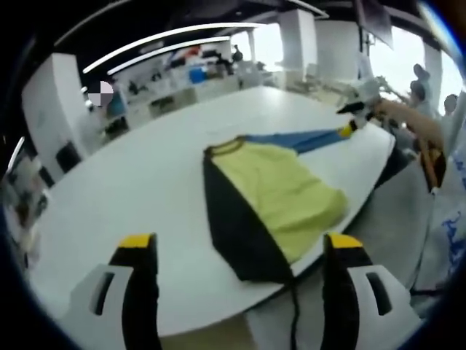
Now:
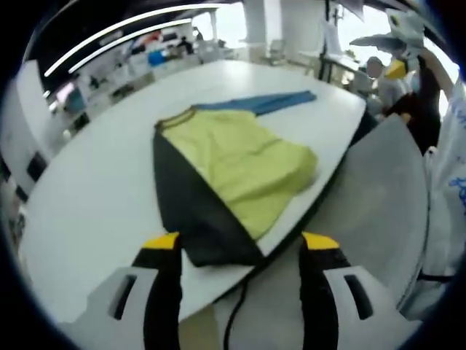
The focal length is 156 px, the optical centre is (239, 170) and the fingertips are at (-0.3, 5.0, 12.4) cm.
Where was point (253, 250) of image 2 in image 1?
[286, 271]
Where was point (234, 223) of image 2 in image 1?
[273, 247]
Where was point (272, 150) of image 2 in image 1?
[310, 190]
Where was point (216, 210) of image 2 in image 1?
[259, 234]
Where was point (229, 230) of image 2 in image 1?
[268, 253]
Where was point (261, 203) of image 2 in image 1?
[297, 235]
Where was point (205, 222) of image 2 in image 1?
[249, 244]
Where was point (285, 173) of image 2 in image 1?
[318, 212]
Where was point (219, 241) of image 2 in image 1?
[259, 261]
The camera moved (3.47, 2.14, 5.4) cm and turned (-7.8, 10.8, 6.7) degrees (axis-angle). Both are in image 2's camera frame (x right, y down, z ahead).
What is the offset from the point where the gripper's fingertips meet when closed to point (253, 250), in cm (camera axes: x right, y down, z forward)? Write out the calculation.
In image 1: (286, 271)
Lens distortion: too large to triangulate
Estimated depth ≈ 18.8 cm
Right of the camera ≈ 1.9 cm
Down from the camera ≈ 10.6 cm
From the fingertips = (right, down, depth) - fingertips = (1.9, 10.6, 18.8) - (-0.3, 5.0, 12.4) = (2.2, 5.6, 6.4) cm
Between the fingers? no
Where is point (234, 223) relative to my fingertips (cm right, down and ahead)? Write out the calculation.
In image 1: (273, 247)
Lens distortion: too large to triangulate
Estimated depth ≈ 20.2 cm
Right of the camera ≈ -0.7 cm
Down from the camera ≈ 7.1 cm
From the fingertips = (right, down, depth) - fingertips = (-0.7, 7.1, 20.2) - (-0.3, 5.0, 12.4) = (-0.4, 2.1, 7.8) cm
Between the fingers? no
